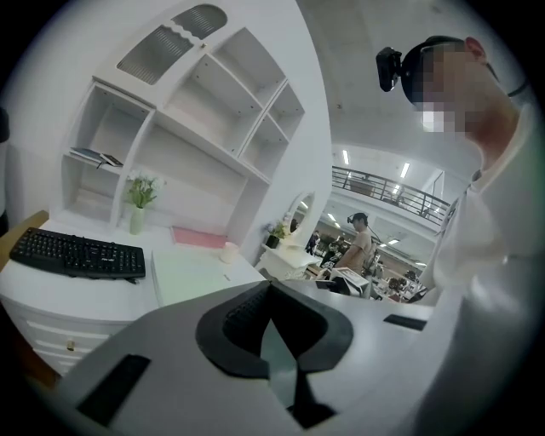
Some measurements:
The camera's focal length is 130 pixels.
1. Give me the range from the camera to the surface at (x=318, y=128). [m]
1.32
2. Give me the range from the camera to the surface at (x=332, y=123). [m]
3.84
3. Give me the range from the camera to the surface at (x=202, y=117). [m]
0.55
4. Give me the range from the camera to the surface at (x=340, y=164). [m]
4.31
